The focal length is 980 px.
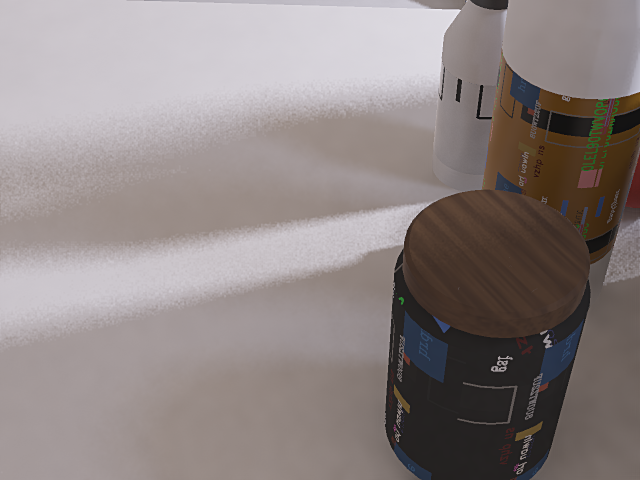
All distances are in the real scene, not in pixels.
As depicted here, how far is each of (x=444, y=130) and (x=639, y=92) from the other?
17.4 centimetres

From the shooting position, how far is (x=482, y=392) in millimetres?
406

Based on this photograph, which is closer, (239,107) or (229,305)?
(229,305)

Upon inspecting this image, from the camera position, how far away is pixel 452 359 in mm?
398

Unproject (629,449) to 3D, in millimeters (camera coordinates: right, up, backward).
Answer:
(153, -104, -484)

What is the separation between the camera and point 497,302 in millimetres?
382

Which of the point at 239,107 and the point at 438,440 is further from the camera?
the point at 239,107

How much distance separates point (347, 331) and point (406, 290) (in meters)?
0.14

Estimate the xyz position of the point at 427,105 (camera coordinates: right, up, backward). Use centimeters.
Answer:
(7.6, 9.5, -69.3)

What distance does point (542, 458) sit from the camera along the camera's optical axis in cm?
46.3

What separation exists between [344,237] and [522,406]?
207 mm

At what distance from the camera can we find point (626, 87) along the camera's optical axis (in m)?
0.44

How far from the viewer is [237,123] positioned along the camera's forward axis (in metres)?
0.68

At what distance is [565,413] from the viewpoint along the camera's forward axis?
500mm

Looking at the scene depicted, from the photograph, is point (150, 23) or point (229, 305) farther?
point (150, 23)

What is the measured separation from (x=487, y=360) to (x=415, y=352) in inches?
1.35

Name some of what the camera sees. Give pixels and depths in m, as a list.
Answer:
- jar [483, 335]: 0.387 m

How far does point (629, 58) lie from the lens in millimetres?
429
